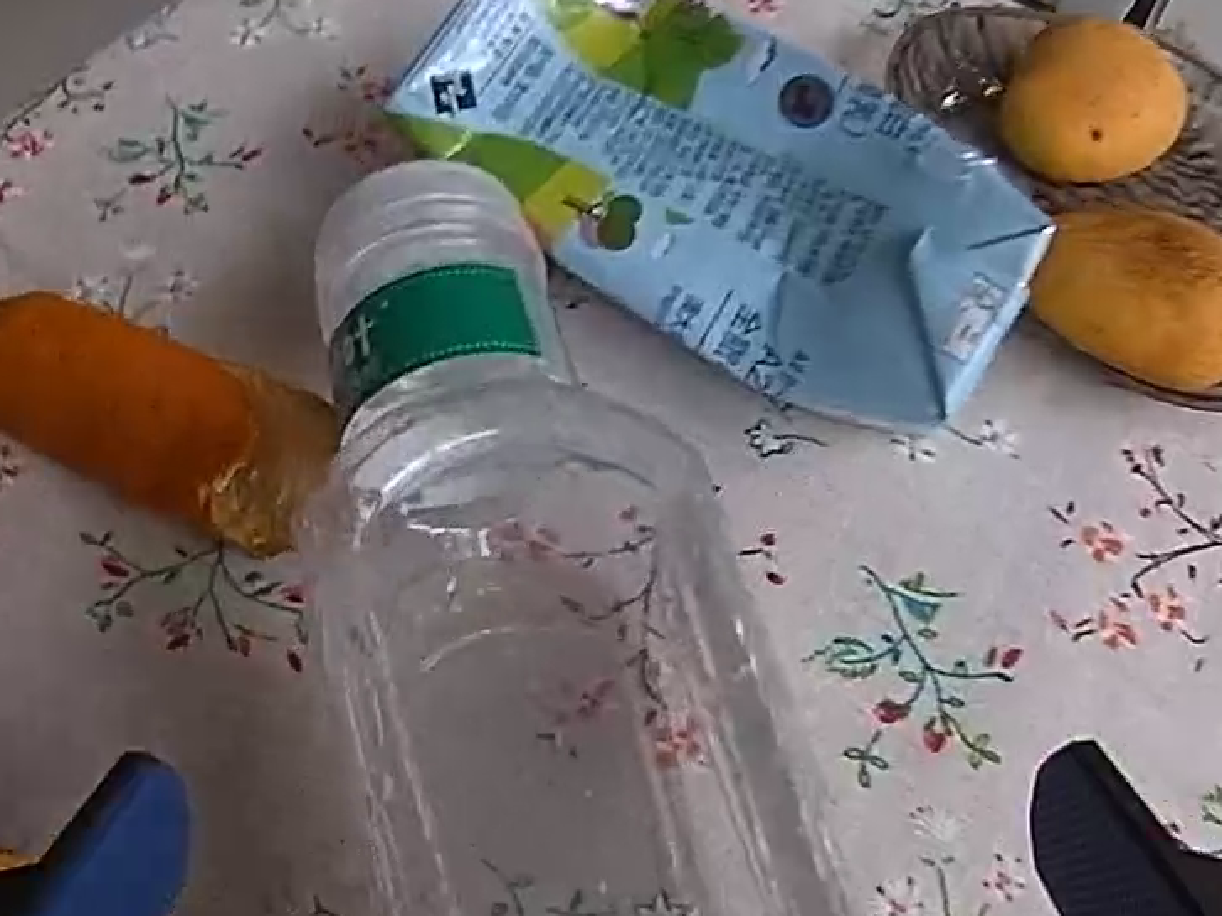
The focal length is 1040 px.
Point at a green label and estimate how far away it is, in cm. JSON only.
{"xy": [436, 315], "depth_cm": 15.2}
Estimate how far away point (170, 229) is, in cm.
21.2
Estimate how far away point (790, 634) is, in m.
0.179
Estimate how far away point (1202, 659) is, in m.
0.183
